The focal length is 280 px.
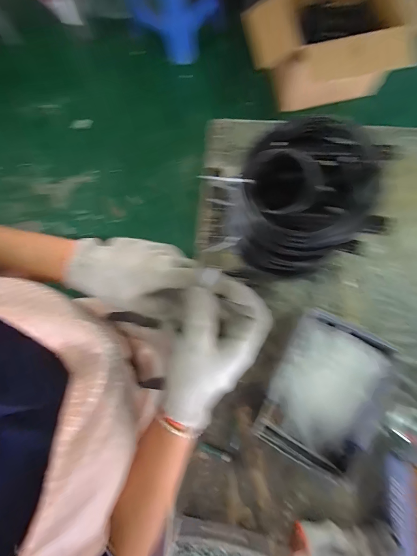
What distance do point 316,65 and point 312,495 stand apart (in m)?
1.483

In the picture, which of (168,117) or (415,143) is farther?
(168,117)

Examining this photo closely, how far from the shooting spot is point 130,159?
1.826 metres

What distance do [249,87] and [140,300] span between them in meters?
1.729

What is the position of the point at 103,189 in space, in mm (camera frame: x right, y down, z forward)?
(-566, -479, 1510)

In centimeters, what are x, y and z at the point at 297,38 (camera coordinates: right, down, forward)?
(42.4, -114.3, 133.7)

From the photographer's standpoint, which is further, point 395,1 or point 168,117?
point 168,117

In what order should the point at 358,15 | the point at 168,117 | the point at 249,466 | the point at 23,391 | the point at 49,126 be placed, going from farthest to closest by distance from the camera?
the point at 168,117 → the point at 49,126 → the point at 358,15 → the point at 249,466 → the point at 23,391

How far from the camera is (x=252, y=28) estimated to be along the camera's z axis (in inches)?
50.27

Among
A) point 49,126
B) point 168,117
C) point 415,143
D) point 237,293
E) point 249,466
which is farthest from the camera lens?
point 168,117

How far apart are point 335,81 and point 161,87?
3.203 feet

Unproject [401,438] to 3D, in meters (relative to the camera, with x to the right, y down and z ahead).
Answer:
(0.353, 0.294, 0.512)

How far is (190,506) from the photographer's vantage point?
1.736 feet

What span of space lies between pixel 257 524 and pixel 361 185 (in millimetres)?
634

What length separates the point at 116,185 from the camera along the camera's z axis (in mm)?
1507

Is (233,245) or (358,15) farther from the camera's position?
(358,15)

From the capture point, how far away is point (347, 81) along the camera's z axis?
1.221m

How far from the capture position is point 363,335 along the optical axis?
0.525 m

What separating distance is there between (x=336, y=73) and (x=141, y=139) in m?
1.137

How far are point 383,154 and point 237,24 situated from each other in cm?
152.9

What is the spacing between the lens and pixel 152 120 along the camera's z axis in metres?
1.738

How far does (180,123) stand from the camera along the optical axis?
5.710ft

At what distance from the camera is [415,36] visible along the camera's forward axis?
1086 millimetres
